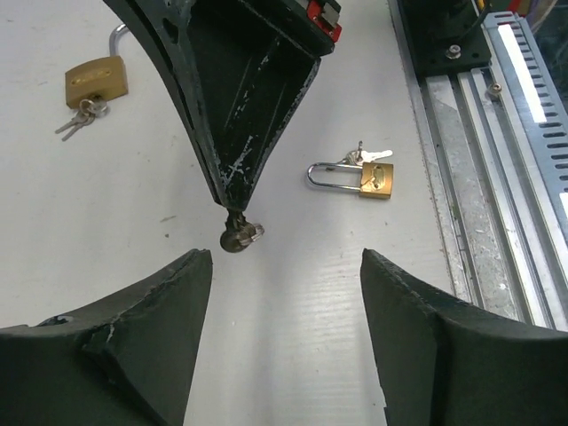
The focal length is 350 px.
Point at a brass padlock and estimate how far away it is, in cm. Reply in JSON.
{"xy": [377, 175], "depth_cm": 29.2}
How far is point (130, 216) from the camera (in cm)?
32.5
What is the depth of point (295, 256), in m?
0.29
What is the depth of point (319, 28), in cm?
14.6
